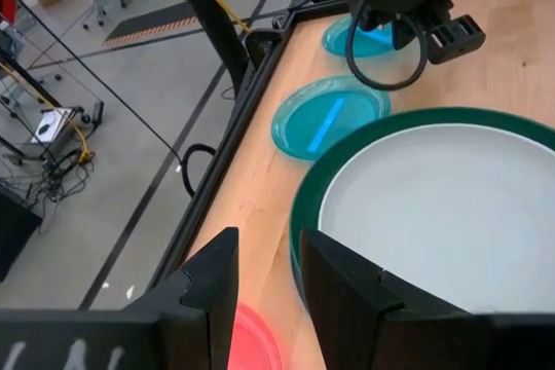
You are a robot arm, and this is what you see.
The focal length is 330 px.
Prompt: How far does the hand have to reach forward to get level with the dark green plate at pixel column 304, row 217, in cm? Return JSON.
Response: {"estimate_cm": 20.8}

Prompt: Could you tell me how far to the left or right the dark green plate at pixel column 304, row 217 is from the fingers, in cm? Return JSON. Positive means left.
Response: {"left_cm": -5.1}

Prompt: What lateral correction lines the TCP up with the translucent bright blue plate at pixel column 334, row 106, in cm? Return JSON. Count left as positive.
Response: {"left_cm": -11.7}

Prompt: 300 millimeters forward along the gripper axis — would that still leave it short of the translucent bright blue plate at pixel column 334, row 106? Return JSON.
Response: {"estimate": true}

